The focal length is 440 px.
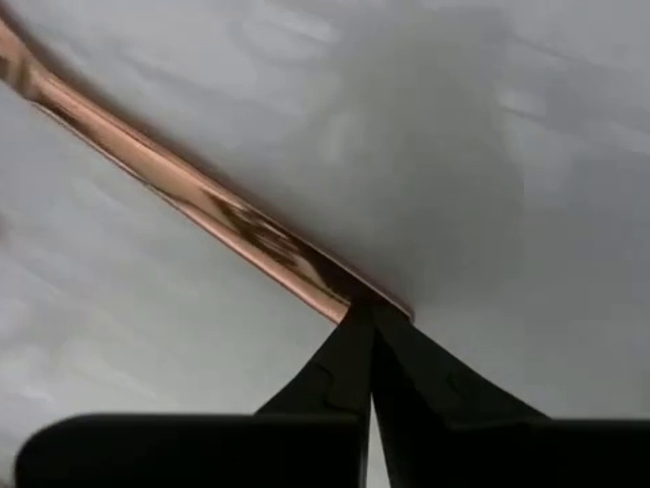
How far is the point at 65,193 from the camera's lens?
0.318 ft

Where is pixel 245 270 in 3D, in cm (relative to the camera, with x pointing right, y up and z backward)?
(-1.8, -0.6, -9.9)

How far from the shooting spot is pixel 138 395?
116 millimetres

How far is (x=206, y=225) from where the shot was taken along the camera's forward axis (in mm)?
95

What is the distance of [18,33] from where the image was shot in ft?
0.280

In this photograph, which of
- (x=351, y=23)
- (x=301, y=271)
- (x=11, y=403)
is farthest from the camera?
(x=11, y=403)

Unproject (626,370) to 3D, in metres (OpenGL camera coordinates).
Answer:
(0.065, -0.027, -0.093)

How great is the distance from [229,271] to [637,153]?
0.083m

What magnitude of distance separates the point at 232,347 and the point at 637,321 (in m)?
0.089

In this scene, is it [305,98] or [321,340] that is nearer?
[305,98]

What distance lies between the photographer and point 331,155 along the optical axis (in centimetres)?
8.4

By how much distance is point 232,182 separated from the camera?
91 millimetres

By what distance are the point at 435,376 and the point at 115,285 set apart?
0.251 feet

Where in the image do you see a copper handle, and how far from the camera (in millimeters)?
(234, 232), 96 millimeters

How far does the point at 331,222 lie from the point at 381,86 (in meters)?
0.028

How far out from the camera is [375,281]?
3.69 inches

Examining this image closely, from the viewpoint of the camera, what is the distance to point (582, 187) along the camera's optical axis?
3.15 inches

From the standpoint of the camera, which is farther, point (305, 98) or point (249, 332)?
point (249, 332)

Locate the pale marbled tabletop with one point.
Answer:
(573, 161)
